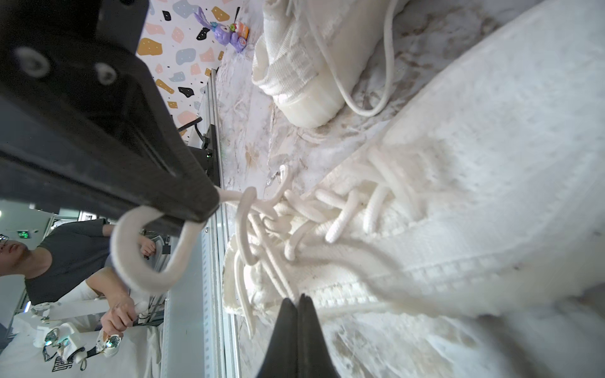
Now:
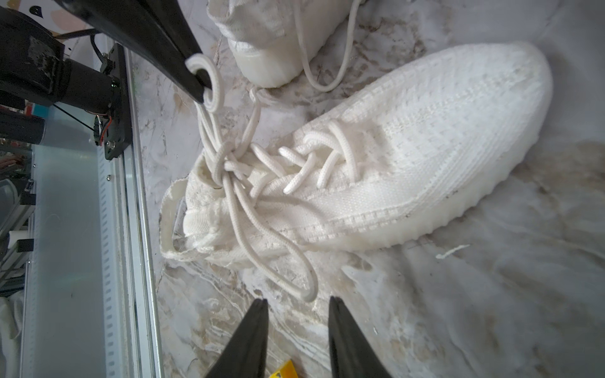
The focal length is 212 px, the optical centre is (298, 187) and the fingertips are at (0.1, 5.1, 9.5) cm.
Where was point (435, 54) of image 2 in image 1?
[509, 24]
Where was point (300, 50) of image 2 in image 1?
[336, 83]
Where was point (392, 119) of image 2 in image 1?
[460, 127]
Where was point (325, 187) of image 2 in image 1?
[376, 231]
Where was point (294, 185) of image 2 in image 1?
[335, 233]
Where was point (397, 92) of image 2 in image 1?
[458, 91]
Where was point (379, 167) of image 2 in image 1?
[449, 197]
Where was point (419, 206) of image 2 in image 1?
[538, 252]
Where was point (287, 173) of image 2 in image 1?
[327, 218]
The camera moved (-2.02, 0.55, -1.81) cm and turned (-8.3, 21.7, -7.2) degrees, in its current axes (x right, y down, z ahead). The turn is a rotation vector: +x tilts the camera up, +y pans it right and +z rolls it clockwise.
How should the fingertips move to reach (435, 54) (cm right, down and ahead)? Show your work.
Same point in image 1: (509, 24)
Lens distortion: small, but non-square pixels can throw off triangulation
Depth by eye ≈ 10.8 cm
Right of the camera ≈ 7.0 cm
Down from the camera ≈ -6.3 cm
From the fingertips = (right, down, depth) − fingertips = (7.0, -6.3, 10.8) − (0.1, 5.1, 9.5) = (6.9, -11.4, 1.3) cm
If I closed now, would that point be between the fingertips? no
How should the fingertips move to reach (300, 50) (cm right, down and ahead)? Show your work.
Same point in image 1: (336, 83)
Lens distortion: small
Corrected for the turn = (336, 83) rotated by (8.3, -21.7, 7.2) degrees = (271, 44)
Disparity in x = 271 − 300 = -29 px
Pixels from centre = 271 − 298 = -27 px
Depth = (focal length × move right − pixels from centre × move ahead) / disparity = (212 × (-2.02) − (-27) × (-1.81)) / (-29) = (-428.24 − 48.87) / (-29) = -477.11 / (-29) = 16.5 cm
Right of the camera ≈ 0.2 cm
Down from the camera ≈ -10.0 cm
From the fingertips = (right, down, depth) − fingertips = (0.2, -10.0, 16.5) − (0.1, 5.1, 9.5) = (0.1, -15.1, 7.0) cm
If I closed now, would that point be between the fingertips? no
